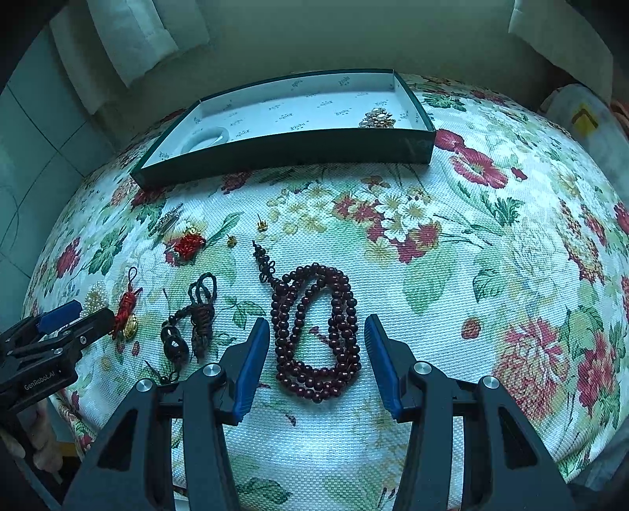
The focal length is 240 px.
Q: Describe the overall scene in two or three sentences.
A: Small pieces of jewelry and cords are laid out on a surface covered with flower-patterned fabric. A shallow, dark-edged box with a pale lining sits at the back with a couple of items inside. Black gripper jaws with blue tips reach in from the near edge, and part of another gripper shows at the left.
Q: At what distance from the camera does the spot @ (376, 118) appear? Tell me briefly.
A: 8.2 inches.
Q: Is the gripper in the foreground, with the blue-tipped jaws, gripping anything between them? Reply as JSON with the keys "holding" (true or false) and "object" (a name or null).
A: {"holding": false, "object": null}
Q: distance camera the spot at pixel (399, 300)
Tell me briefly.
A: Roughly 5.2 inches from the viewpoint.
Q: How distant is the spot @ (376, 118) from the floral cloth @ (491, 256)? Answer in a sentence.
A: It comes to 6.7 inches.
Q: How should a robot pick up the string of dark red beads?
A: Grip a few strands gently and lift slowly so the string doesn't snag or snap.
